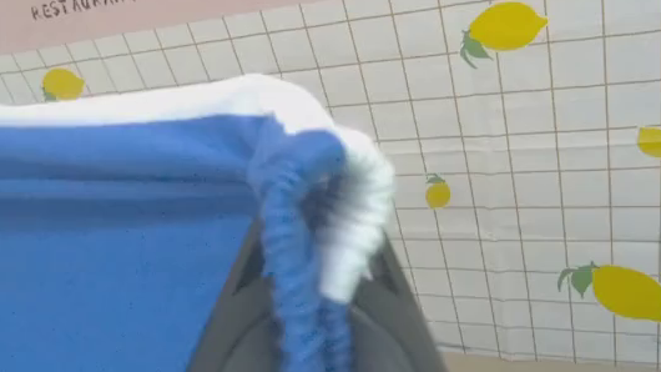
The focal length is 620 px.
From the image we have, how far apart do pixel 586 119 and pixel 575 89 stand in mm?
36

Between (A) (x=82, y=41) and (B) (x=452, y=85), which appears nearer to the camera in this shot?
(B) (x=452, y=85)

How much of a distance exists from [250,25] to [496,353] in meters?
0.56

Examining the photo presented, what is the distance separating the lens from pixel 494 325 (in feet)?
2.82

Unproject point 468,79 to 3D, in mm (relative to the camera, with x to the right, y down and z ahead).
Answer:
(148, -114, 660)

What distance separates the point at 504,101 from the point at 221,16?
0.33 m

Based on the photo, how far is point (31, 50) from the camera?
81.3 centimetres

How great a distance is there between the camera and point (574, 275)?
2.518 feet

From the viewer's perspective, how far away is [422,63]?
2.174 feet

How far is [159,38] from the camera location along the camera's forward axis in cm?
74.4

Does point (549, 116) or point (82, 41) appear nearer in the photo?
point (549, 116)

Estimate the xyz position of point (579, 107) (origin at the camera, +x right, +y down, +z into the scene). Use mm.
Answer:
(255, -81, 641)

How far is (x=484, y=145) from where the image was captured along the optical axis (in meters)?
0.70

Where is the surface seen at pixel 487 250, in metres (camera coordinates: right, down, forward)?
(0.195, 0.079, 0.788)

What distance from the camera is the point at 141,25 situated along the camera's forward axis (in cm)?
74.0

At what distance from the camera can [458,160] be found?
72.4 centimetres

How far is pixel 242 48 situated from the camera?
28.31 inches

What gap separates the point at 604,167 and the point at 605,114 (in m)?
0.07

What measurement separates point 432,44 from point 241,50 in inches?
8.90

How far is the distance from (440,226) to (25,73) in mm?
612
